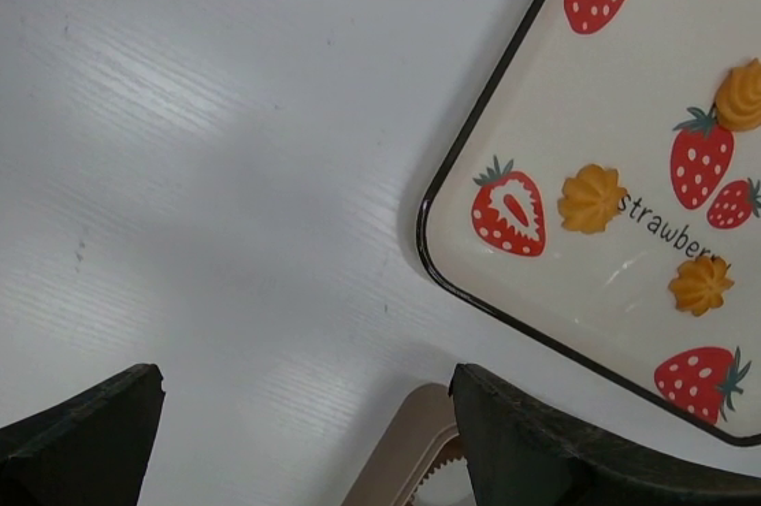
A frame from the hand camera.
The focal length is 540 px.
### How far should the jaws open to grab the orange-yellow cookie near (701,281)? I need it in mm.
39 mm

